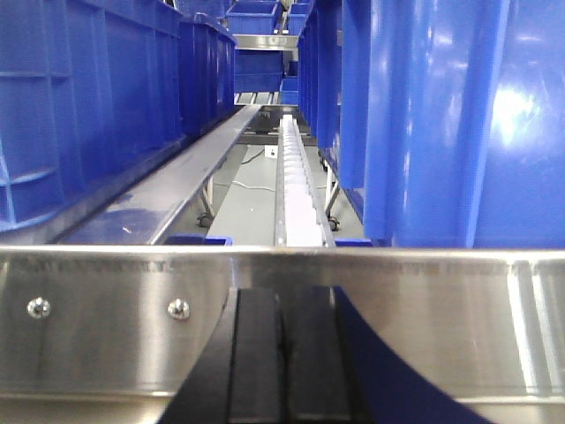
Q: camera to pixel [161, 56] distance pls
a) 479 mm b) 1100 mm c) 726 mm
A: a
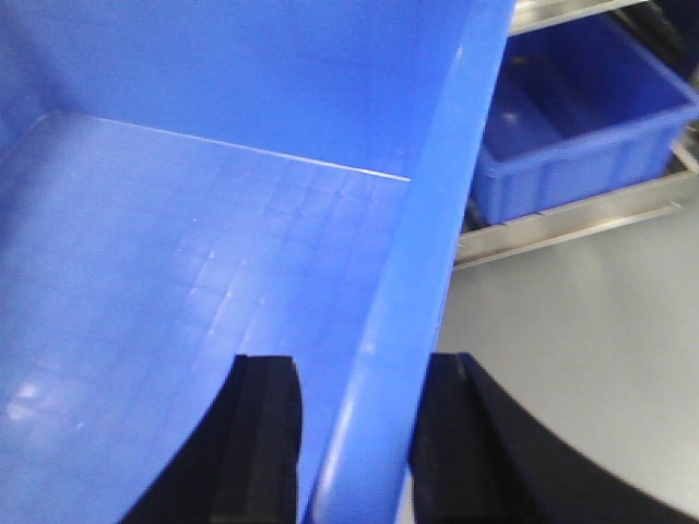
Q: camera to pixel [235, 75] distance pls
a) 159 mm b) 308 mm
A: b
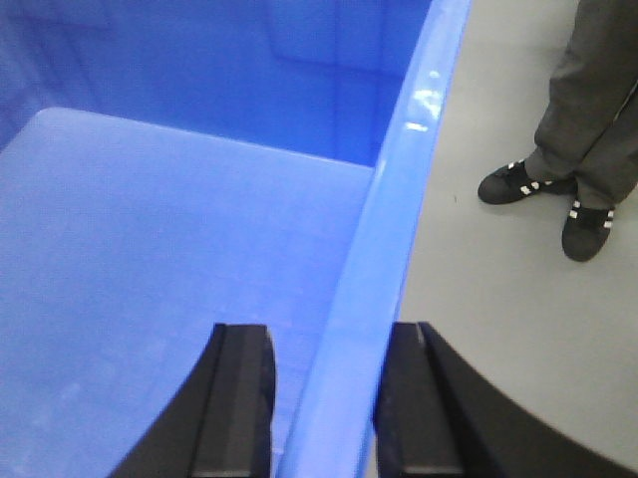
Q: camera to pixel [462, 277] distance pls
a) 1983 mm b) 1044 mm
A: b
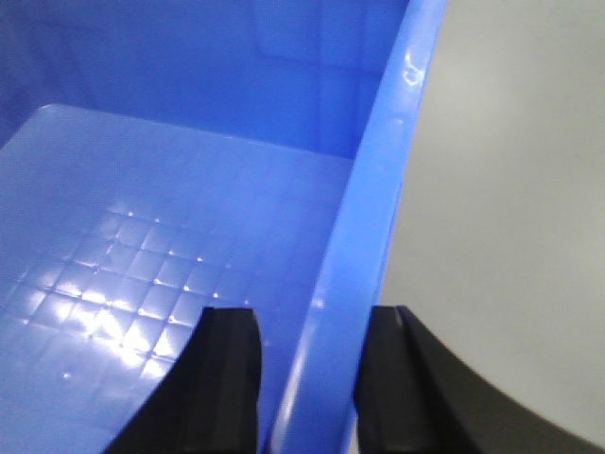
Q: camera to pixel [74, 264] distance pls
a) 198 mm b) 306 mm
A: b
